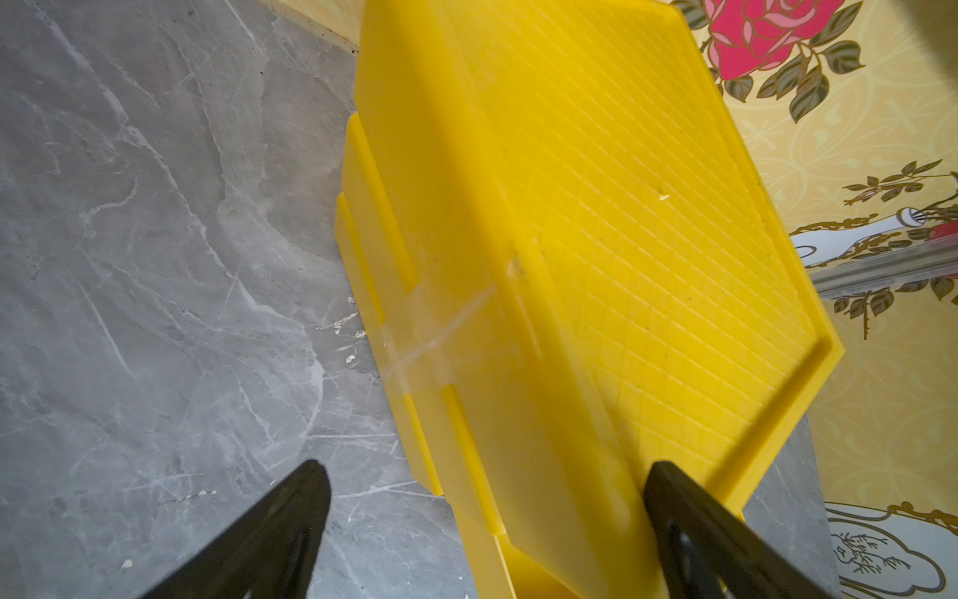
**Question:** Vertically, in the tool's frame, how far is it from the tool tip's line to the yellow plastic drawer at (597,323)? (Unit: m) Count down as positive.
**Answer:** -0.031

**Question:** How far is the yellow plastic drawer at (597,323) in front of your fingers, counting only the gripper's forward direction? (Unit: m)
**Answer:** 0.029

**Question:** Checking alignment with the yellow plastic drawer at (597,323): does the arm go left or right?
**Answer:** right

